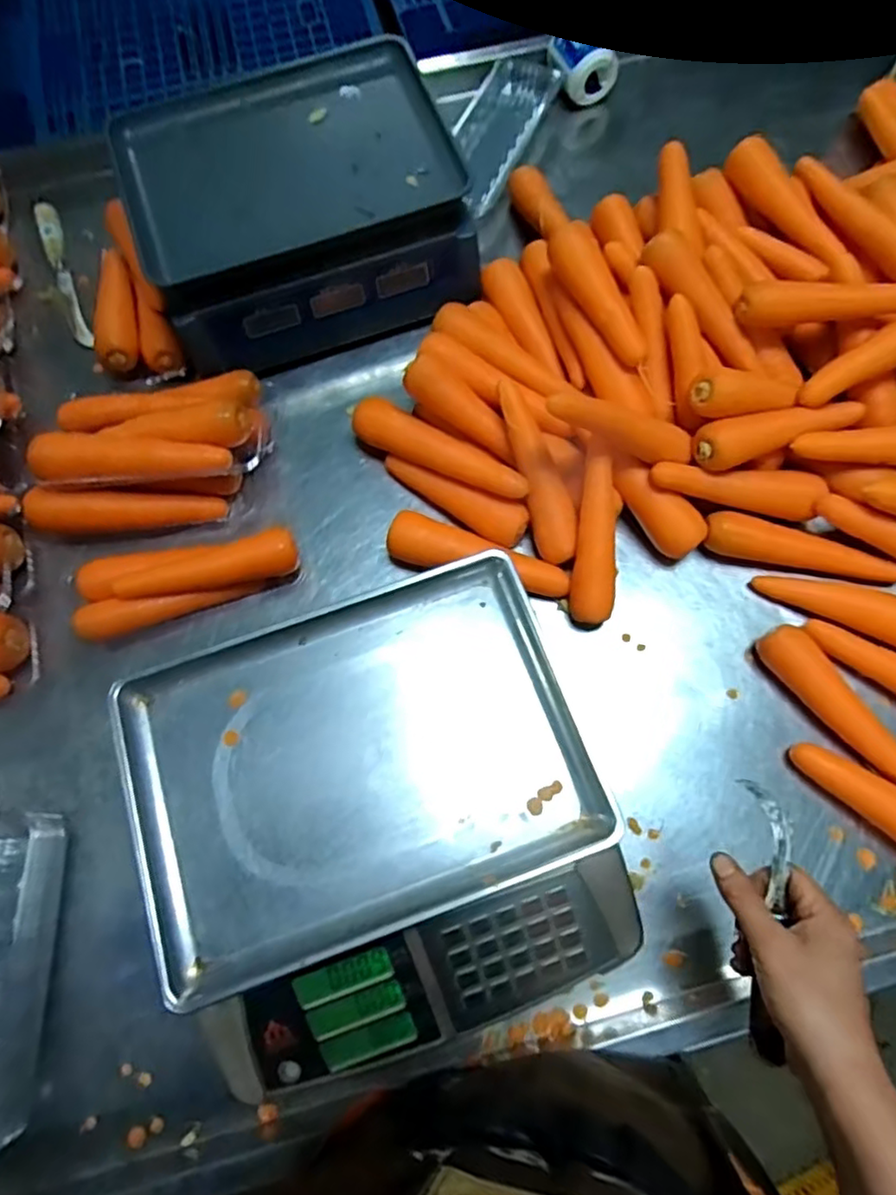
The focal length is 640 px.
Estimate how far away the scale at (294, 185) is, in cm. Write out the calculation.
Edges: (140, 268), (466, 168)
Physical span ≈ 37.8 cm
Span in the image = √((466 − 140)² + (268 − 168)²) = 341 px
Depth = focal length × physical span ÷ span in the image = 640 × 37.8 ÷ 341 = 70.9 cm
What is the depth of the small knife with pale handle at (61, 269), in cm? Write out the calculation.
Edges: (41, 200), (83, 347)
Physical span ≈ 18.3 cm
Span in the image = √((83 − 41)² + (347 − 200)²) = 153 px
Depth = focal length × physical span ÷ span in the image = 640 × 18.3 ÷ 153 = 76.5 cm
